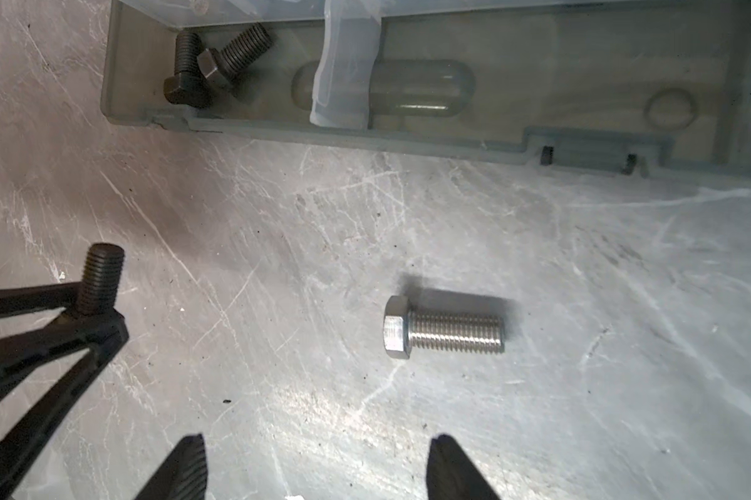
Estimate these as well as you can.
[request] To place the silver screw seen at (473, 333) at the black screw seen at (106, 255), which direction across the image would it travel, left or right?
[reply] Left.
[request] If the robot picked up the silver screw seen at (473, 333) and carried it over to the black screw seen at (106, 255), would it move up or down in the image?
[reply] Up.
